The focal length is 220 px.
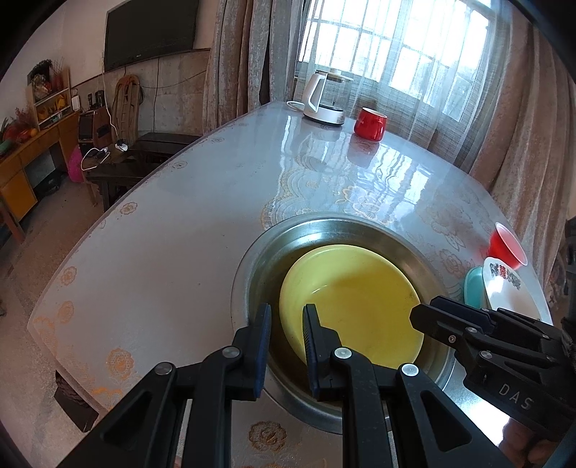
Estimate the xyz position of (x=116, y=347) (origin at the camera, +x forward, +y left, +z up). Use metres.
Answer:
(0.131, 0.142, -0.081)

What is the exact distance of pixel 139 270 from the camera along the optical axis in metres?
0.183

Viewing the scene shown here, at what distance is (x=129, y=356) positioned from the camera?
130 mm

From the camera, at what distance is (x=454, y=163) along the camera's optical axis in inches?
34.32

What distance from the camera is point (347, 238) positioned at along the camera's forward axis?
0.633ft

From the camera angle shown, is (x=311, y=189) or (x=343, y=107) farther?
(x=343, y=107)

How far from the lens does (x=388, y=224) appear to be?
0.963 ft

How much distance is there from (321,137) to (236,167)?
273mm

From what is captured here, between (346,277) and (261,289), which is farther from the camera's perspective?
(346,277)

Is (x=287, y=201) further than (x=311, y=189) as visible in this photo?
No

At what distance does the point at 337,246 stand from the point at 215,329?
0.393 ft

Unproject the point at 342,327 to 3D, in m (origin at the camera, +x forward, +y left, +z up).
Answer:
(0.164, -0.045, -0.061)

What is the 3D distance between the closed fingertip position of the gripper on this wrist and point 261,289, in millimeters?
26

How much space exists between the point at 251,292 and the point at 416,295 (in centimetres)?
12.4

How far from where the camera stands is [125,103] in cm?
102.9

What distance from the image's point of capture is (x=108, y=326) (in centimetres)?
14.0

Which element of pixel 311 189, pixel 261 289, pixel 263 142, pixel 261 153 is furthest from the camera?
pixel 263 142

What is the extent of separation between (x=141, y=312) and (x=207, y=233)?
0.360 feet

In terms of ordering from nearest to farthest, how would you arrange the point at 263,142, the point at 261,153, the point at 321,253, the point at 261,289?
the point at 261,289, the point at 321,253, the point at 261,153, the point at 263,142

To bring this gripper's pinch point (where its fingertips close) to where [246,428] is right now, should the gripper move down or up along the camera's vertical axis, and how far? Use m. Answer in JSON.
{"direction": "down", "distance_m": 0.090}

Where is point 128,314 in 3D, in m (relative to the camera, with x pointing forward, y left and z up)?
(0.153, 0.139, -0.056)

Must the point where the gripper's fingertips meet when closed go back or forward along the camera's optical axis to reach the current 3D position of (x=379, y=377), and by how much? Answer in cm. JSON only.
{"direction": "back", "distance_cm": 6.5}

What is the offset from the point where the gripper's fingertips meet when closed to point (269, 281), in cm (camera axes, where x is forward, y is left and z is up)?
(2.6, 1.2, 1.3)

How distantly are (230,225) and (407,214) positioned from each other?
27.7 cm

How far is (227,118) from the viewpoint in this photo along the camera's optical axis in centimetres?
105.6

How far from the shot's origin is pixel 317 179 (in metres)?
0.339

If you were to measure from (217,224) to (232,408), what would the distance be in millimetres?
185
